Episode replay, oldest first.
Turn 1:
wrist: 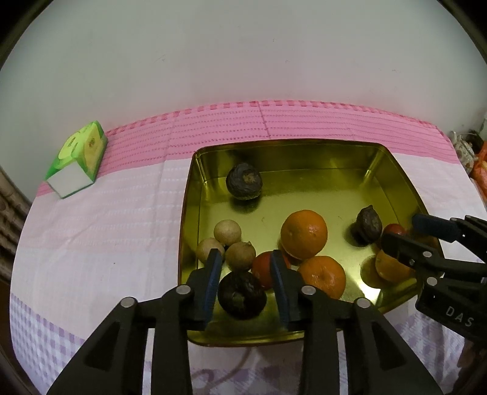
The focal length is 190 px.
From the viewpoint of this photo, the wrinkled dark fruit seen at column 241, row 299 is 121 millimetres away.
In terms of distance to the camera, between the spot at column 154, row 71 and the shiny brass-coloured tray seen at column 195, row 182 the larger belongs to the spot at column 154, row 71.
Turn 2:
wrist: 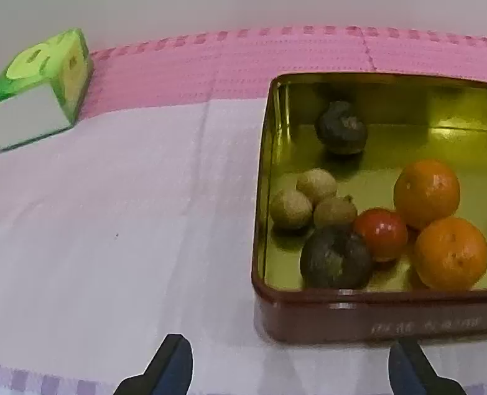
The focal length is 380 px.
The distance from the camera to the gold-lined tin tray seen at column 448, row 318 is 150 millimetres.
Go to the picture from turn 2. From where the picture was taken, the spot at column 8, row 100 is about 315 millimetres away.
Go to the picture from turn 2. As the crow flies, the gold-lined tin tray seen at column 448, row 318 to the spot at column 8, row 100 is 394 millimetres.
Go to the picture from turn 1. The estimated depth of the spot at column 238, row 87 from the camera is 310 millimetres.
